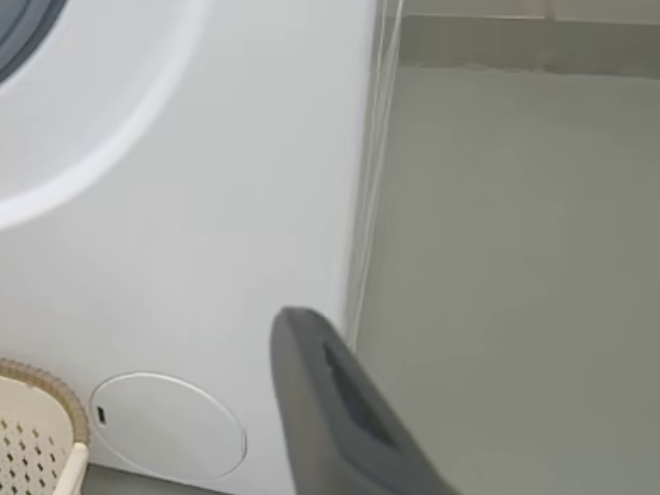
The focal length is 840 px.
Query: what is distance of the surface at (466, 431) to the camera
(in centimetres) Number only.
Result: 66.2
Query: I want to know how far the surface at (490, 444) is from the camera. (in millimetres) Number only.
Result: 654
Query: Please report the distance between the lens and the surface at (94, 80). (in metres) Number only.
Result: 0.403
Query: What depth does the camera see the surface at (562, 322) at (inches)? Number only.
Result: 30.2
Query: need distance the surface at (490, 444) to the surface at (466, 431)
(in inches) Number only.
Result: 0.7
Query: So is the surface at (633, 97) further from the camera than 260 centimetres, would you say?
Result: no
